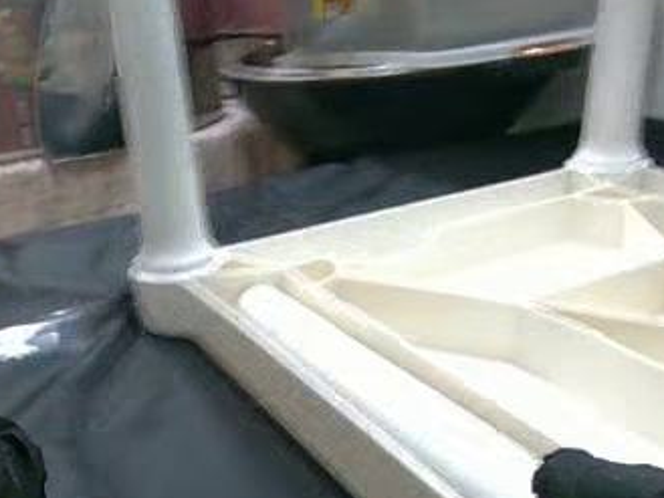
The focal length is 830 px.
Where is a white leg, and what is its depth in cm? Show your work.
Position in the image: (178, 246)
Edge pixels: (120, 83), (184, 76)
Apparent size = sqrt((184 - 120)**2 + (83 - 76)**2) = 64 px
Physical size ~ 3.5 cm
Distance from the camera = focal length * physical size / apparent size = 830 * 3.5 / 64 = 45.4 cm
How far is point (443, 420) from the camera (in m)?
0.294
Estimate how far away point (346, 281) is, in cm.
43.3
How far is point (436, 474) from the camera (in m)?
0.270
